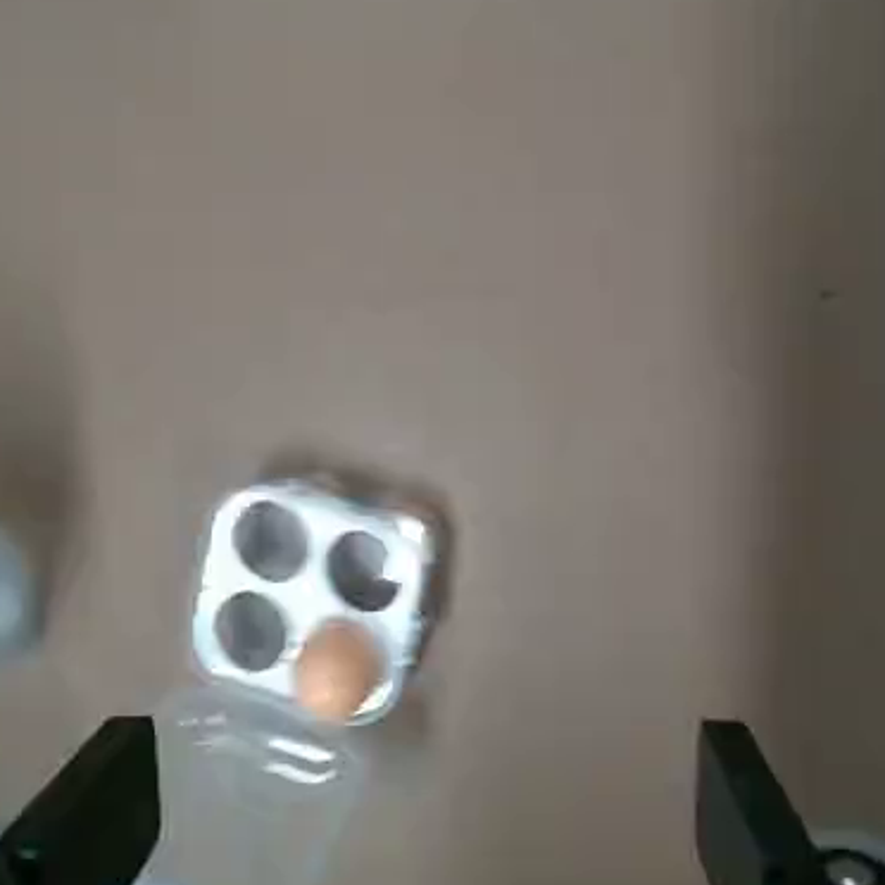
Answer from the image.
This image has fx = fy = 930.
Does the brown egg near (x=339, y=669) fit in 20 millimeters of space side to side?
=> No
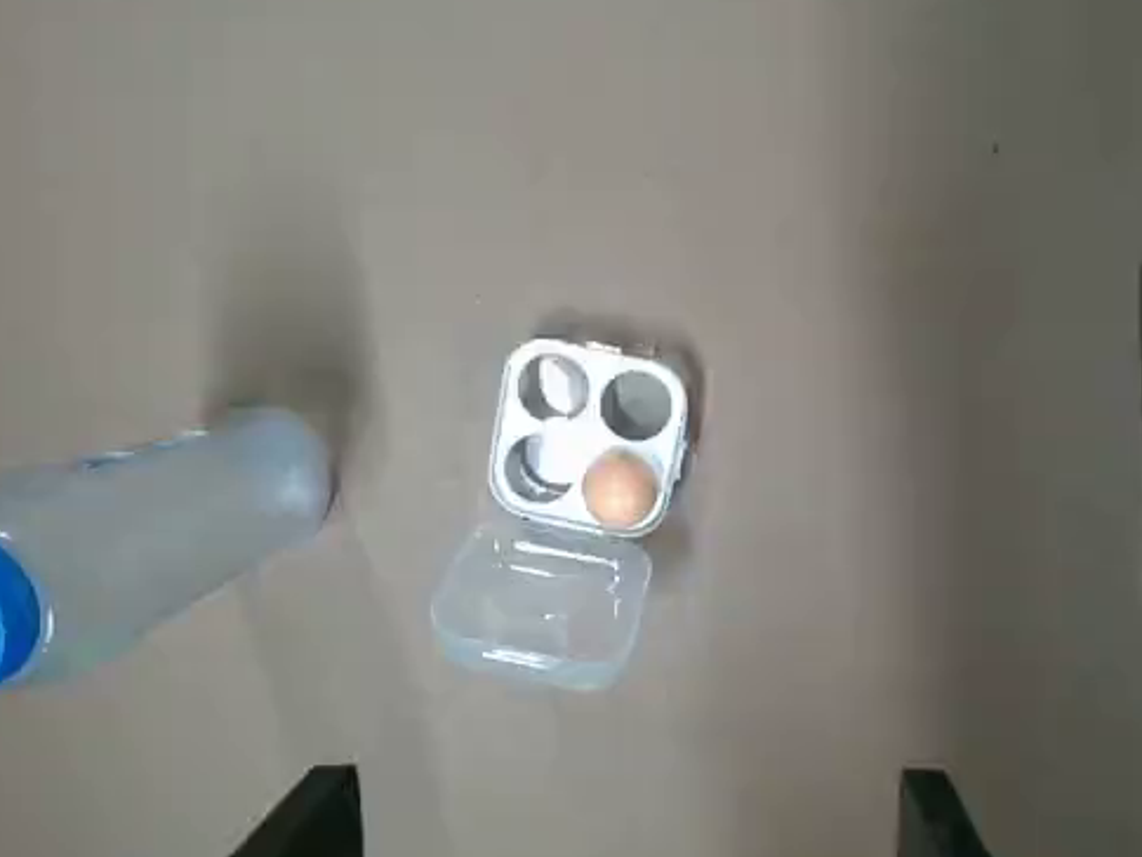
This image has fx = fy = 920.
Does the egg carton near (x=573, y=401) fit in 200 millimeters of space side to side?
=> Yes
